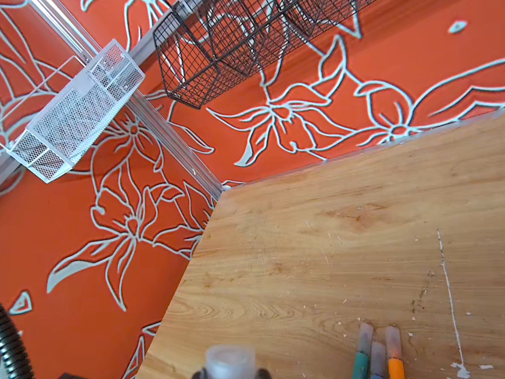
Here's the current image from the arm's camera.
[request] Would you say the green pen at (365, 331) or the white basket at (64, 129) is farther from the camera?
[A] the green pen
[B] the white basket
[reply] [B]
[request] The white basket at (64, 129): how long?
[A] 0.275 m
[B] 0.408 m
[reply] [A]
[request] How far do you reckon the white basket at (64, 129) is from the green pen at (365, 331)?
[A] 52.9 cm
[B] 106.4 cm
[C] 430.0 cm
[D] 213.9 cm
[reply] [A]
